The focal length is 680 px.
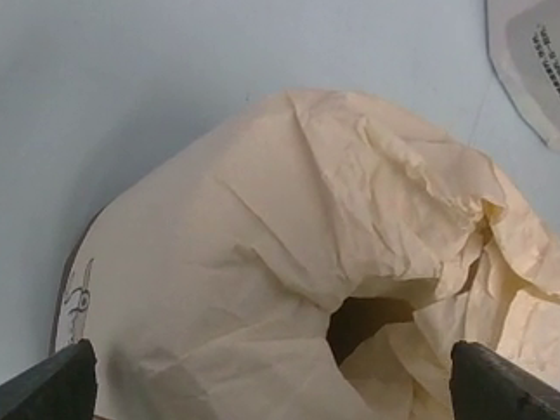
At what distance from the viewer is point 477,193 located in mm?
146

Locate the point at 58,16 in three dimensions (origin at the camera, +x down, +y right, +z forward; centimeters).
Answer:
(-6.5, -7.5, 23.6)

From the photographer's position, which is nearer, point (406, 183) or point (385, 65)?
point (406, 183)

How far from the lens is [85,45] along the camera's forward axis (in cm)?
23.9

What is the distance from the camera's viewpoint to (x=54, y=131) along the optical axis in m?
0.229

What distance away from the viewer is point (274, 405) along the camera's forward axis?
123mm

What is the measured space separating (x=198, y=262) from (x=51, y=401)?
0.122 ft

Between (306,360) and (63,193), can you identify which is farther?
(63,193)

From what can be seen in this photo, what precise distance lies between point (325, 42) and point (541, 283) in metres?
0.169

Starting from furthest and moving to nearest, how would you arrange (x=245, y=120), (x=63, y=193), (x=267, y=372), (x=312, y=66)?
(x=312, y=66) → (x=63, y=193) → (x=245, y=120) → (x=267, y=372)

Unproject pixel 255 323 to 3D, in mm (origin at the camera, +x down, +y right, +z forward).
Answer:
(22, -5, 127)

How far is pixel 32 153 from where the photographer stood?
22.4 cm

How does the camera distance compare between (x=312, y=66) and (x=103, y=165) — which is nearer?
(x=103, y=165)

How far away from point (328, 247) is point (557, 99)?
225mm

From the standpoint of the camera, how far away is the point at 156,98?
24.8 centimetres

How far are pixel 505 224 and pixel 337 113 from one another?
4.4 centimetres

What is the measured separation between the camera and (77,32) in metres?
0.238

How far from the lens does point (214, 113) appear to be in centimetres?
25.9

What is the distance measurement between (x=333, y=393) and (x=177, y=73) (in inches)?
6.26

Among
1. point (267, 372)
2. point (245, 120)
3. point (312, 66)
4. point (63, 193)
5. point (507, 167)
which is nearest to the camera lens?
point (267, 372)

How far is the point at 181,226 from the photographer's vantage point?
13.3 centimetres

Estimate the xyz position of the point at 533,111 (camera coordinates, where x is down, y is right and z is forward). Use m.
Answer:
(-0.047, 0.122, 0.333)

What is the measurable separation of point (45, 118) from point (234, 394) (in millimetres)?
142
